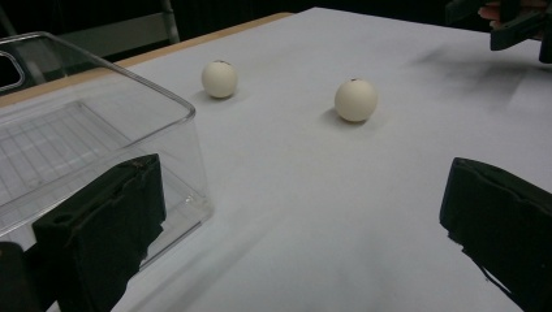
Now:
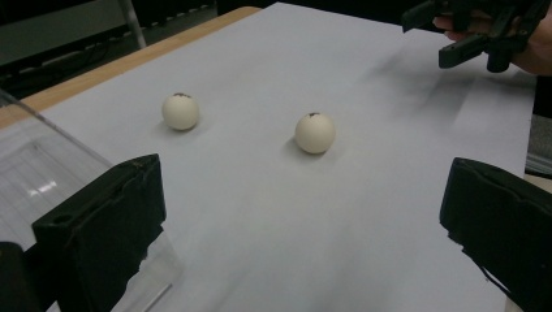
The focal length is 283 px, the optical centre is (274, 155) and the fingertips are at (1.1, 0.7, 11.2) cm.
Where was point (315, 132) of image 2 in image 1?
[356, 97]
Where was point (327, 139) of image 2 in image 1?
[368, 106]
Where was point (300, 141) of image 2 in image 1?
[339, 108]
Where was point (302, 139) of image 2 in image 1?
[342, 105]
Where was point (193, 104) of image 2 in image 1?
[232, 72]
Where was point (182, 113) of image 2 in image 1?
[222, 80]
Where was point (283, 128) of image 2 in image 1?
[321, 101]
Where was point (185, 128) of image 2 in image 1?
[223, 95]
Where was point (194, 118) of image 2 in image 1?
[233, 87]
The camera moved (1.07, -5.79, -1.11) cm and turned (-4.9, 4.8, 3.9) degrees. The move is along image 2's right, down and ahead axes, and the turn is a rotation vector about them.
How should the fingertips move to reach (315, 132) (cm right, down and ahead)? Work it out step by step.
Same point in image 1: (356, 97)
Lens distortion: small
Without the rotation = (356, 97) rotated by (4.9, -4.8, -3.9) degrees = (327, 68)
Shift in y = 68 - 132 = -64 px
Pixels from centre = 68 - 155 = -87 px
Depth = (focal length × move down - pixels from centre × move ahead) / shift = (283 × (-5.79) - (-87) × (-1.11)) / (-64) = (-1638.57 - 96.57) / (-64) = -1735.14 / (-64) = 27.1 cm
Right of the camera = (x - centre x) × depth / focal length = (315 - 274) × 27.1 / 283 = 3.9 cm
Down from the camera = (y - centre y) × depth / focal length = (132 - 155) × 27.1 / 283 = -2.2 cm
From the fingertips = (right, down, depth) - fingertips = (3.9, -2.2, 27.1) - (1.1, 0.7, 11.2) = (2.8, -2.9, 15.9) cm
Between the fingers? no
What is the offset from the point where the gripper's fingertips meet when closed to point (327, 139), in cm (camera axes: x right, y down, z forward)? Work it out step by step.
Same point in image 1: (368, 106)
Lens distortion: small
Without the rotation = (368, 106) rotated by (4.9, -4.8, -3.9) degrees = (340, 77)
Shift in y = 77 - 139 = -62 px
Pixels from centre = 77 - 155 = -78 px
Depth = (focal length × move down - pixels from centre × move ahead) / shift = (283 × (-5.79) - (-78) × (-1.11)) / (-62) = (-1638.57 - 86.58) / (-62) = -1725.15 / (-62) = 27.8 cm
Right of the camera = (x - centre x) × depth / focal length = (327 - 274) × 27.8 / 283 = 5.2 cm
Down from the camera = (y - centre y) × depth / focal length = (139 - 155) × 27.8 / 283 = -1.6 cm
From the fingertips = (right, down, depth) - fingertips = (5.2, -1.6, 27.8) - (1.1, 0.7, 11.2) = (4.1, -2.3, 16.6) cm
Between the fingers? no
